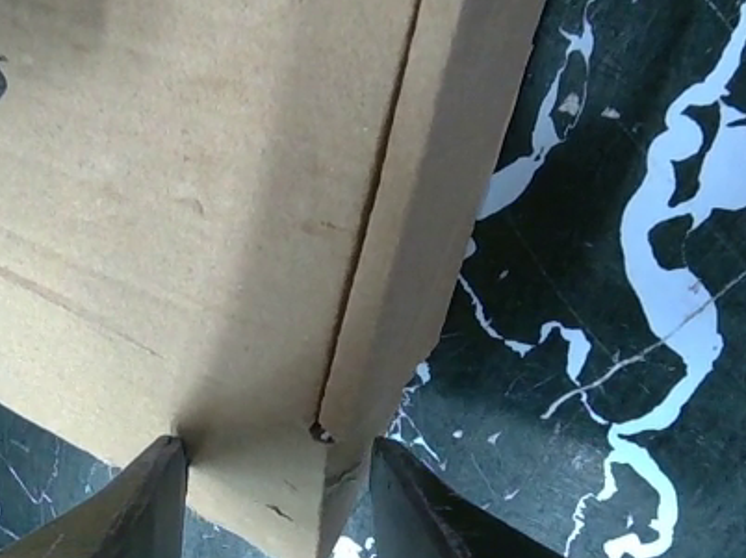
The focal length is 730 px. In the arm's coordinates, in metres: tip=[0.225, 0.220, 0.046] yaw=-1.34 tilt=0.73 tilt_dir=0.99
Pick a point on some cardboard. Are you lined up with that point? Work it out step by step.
Cardboard: at (197, 234)
Spot straight below the gripper: (280, 458)
Error right in the image ≈ -0.005 m
Error up in the image ≈ 0.048 m
Image right, in the arm's axes = (cos(yaw), sin(yaw)) = (cos(-1.34), sin(-1.34)) = (0.229, -0.973)
Image up, in the arm's axes = (-sin(yaw), cos(yaw)) = (0.973, 0.229)
Move = error right × image right + error up × image up = -0.005 × (0.229, -0.973) + 0.048 × (0.973, 0.229) = (0.046, 0.016) m
Goal = tip + move = (0.225, 0.220) + (0.046, 0.016) = (0.271, 0.236) m
Distance to move = √(0.046² + 0.016²) = 0.049 m
Lined up (within 0.02 m)? 0.049 ≥ 0.02, so no
